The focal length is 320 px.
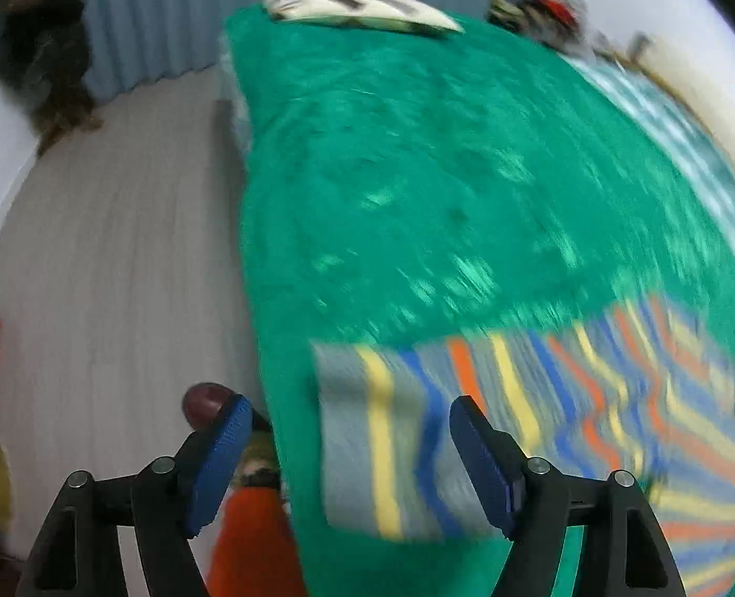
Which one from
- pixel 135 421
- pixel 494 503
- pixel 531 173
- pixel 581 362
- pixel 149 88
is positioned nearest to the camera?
pixel 494 503

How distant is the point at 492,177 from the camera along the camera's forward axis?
0.813 feet

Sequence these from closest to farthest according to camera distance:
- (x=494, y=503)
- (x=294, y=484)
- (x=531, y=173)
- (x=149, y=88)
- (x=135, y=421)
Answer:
(x=494, y=503) → (x=294, y=484) → (x=531, y=173) → (x=135, y=421) → (x=149, y=88)

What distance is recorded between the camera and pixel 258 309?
0.18 meters

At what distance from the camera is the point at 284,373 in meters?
0.16

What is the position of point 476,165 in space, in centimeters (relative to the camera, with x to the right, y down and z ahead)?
(9.5, -11.5, 25.2)

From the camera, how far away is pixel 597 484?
64 mm

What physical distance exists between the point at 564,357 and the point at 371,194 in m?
0.15

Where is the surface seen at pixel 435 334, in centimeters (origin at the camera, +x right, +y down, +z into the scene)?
(3.4, 1.8, 16.0)

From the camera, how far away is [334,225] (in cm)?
18.4

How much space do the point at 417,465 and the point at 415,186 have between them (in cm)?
17.5

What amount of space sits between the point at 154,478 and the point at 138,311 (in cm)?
72.3

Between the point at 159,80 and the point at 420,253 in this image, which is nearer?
the point at 420,253

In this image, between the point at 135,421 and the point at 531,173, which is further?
the point at 135,421

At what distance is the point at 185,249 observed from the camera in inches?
27.83

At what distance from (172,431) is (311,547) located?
540mm

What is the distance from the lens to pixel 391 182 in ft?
0.69

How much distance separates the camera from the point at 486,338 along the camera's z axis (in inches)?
6.43

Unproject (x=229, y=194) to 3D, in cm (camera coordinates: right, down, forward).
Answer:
(-37.9, -29.6, 81.3)

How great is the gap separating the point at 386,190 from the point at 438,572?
21.8 cm

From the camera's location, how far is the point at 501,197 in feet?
0.78

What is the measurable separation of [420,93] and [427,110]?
4.6 cm

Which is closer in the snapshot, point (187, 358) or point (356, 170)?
point (356, 170)
